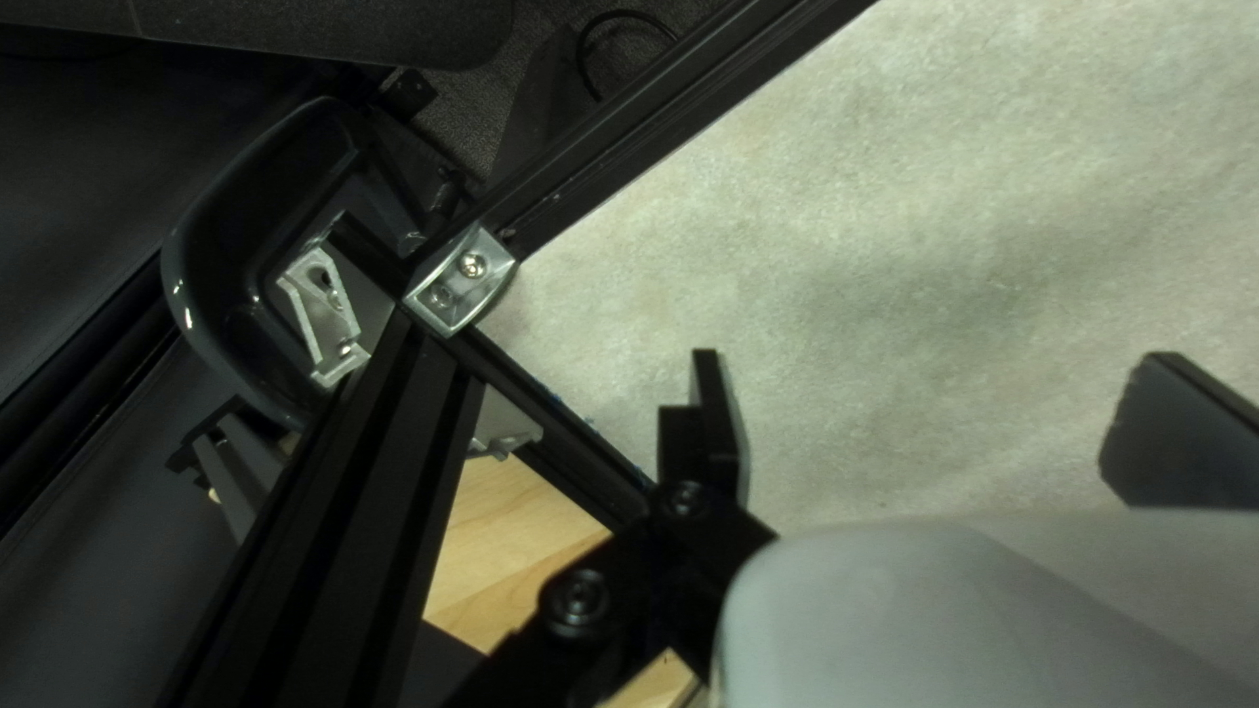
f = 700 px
Input: Would a ruler show the metal corner bracket at (463, 278) as wider than 1.3 in? Yes or no?
Output: no
